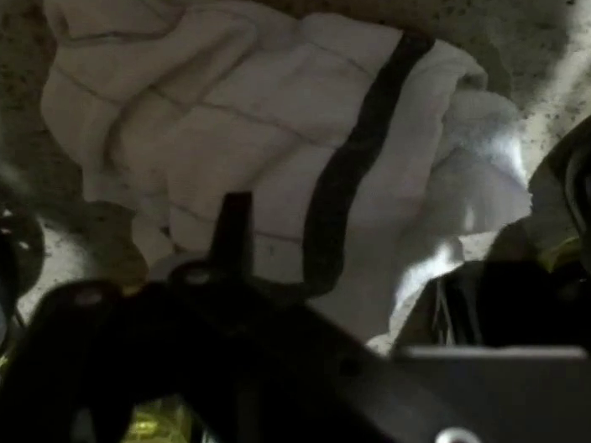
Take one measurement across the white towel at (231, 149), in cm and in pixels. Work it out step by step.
Physical size ≈ 16.3 cm
Opposite edges: (42, 105), (519, 217)
Size in pixels = √((519 − 42)² + (217 − 105)²) = 490 px
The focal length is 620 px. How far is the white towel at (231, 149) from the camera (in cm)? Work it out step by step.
Depth = focal length × physical size ÷ size in pixels = 620 × 16.3 ÷ 490 = 20.6 cm
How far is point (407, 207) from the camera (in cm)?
19.2
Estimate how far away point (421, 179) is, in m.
0.192
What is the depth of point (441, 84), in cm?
21.0
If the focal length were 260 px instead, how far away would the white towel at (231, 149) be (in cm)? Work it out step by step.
Depth = focal length × physical size ÷ size in pixels = 260 × 16.3 ÷ 490 = 8.6 cm
